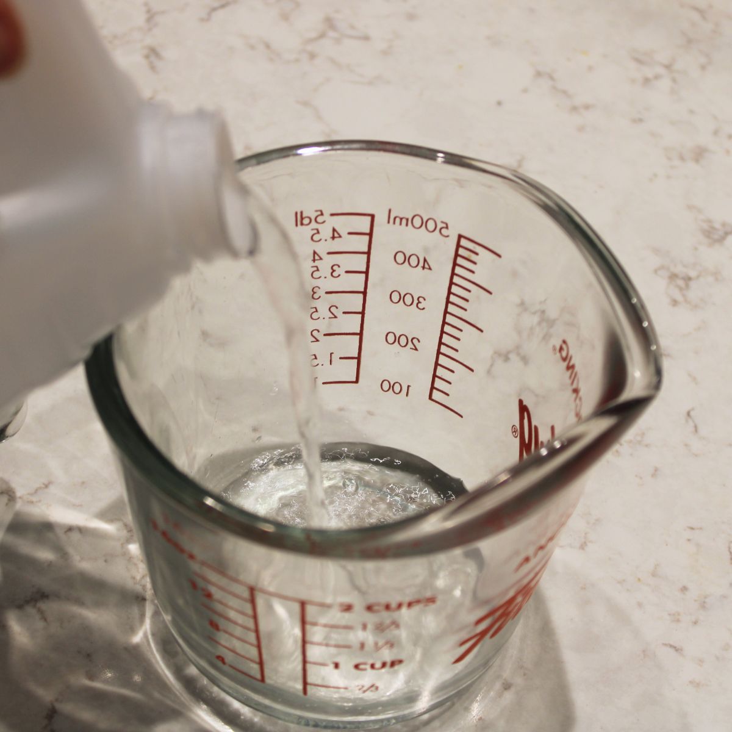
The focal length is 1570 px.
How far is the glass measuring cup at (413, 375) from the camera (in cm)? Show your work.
Opposite edges: (521, 174), (212, 683)
Actual size ≈ 13.3 cm
Apparent size = √((521 - 212)² + (683 - 174)²) = 595 px
Depth = focal length · actual size / apparent size = 1570 · 13.3 / 595 = 35.1 cm
